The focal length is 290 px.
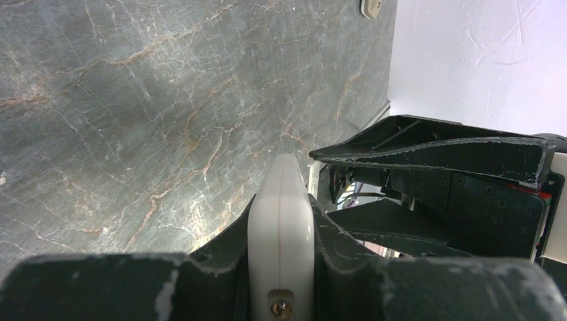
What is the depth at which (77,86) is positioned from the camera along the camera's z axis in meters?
0.143

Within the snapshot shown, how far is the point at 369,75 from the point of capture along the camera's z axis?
565 mm

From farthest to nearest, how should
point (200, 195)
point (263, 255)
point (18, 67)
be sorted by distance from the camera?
point (200, 195) → point (18, 67) → point (263, 255)

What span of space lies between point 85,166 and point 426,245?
0.204 m

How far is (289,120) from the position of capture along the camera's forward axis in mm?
333

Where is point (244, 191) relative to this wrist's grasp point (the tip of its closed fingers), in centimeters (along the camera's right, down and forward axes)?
(-4.1, 1.1, 13.6)

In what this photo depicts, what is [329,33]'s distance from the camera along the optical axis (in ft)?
1.226

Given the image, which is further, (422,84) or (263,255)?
(422,84)

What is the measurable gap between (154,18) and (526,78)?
740 mm

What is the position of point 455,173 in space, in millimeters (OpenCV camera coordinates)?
(107, 8, 184)

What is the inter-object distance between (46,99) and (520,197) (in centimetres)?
24.5

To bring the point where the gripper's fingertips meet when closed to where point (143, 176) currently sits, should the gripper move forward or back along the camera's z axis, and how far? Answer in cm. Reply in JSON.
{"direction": "forward", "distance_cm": 3.6}

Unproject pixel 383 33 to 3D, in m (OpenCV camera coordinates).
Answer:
(0.197, -0.263, 0.593)

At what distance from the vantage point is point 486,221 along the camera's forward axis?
170 mm

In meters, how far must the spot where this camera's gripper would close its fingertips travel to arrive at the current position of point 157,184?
0.099

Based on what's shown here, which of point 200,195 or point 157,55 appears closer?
point 157,55

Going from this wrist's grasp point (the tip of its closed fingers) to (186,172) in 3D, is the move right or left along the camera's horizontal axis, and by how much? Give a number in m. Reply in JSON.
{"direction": "left", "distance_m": 0.074}

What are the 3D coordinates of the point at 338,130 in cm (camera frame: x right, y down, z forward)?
(8.3, -5.2, 47.7)

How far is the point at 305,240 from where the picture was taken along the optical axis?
0.253 ft

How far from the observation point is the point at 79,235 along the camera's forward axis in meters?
0.159

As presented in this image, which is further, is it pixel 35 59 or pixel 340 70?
pixel 340 70

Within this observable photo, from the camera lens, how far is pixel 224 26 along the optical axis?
21.8cm

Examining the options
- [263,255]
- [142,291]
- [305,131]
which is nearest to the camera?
[142,291]

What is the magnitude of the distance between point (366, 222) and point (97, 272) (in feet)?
0.602

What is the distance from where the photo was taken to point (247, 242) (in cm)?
8.7

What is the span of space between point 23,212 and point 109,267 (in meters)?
0.144

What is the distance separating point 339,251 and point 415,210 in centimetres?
15.5
